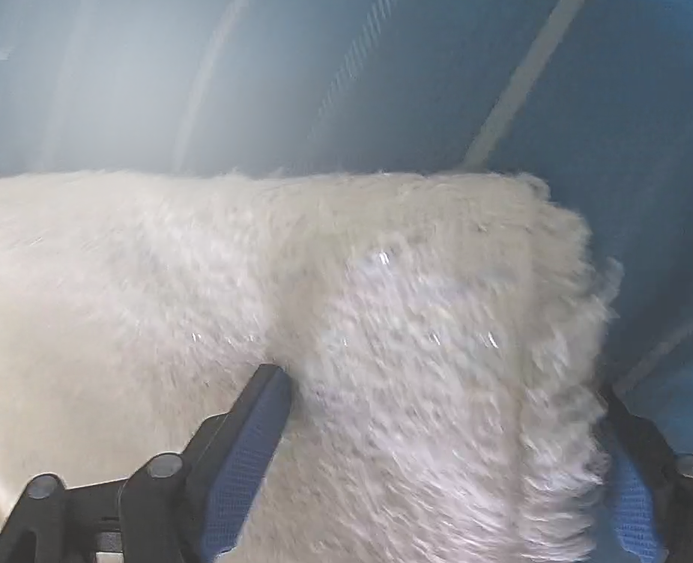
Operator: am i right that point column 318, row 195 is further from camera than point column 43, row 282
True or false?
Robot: false
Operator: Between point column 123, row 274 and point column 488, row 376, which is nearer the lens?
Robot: point column 488, row 376
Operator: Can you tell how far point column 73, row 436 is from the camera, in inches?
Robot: 6.4
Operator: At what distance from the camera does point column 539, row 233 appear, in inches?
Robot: 3.3
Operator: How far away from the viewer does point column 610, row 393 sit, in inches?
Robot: 3.8
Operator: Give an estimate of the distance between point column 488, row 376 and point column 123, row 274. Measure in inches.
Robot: 4.3
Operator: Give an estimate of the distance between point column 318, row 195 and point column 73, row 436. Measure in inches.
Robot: 5.9
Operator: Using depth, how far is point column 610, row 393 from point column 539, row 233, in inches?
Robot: 1.8
